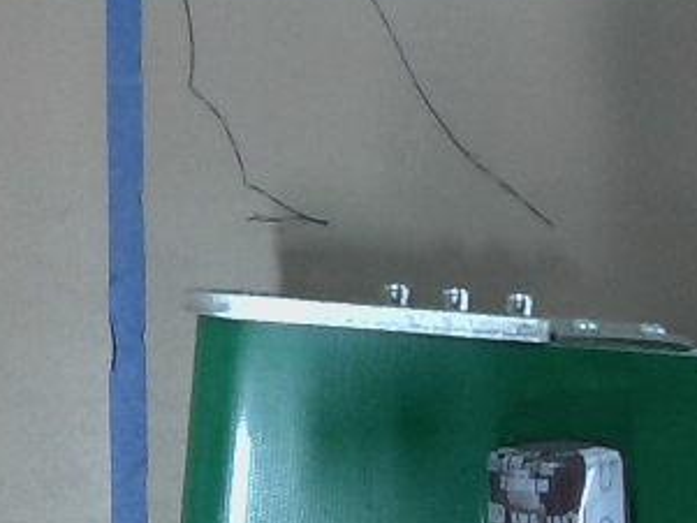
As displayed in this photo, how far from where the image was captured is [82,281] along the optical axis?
0.32 m

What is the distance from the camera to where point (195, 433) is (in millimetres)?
247

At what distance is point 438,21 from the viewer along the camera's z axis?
311mm

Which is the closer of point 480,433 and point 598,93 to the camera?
point 480,433

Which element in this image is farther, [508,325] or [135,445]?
[135,445]

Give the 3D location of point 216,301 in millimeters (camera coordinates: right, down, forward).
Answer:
(-29, 9, 243)

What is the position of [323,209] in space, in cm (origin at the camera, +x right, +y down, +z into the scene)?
(-0.7, -1.5, 31.3)

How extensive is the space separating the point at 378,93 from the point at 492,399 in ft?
0.36

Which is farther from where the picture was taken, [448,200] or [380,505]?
[448,200]

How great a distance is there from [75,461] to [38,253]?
2.37 inches

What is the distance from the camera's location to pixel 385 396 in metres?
0.24

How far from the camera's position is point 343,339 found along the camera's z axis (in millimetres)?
241

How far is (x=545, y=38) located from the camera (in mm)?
309

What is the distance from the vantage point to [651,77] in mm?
306

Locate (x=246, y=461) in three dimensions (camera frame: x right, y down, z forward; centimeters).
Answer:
(-2.2, 4.5, 24.3)

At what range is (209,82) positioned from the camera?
1.039ft

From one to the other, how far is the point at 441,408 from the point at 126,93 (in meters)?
0.14

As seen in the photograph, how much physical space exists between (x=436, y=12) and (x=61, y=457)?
166mm

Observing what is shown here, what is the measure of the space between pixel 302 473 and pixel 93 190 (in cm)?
11.9

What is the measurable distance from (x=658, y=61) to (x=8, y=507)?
0.23 metres

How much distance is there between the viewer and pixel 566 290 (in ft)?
1.01
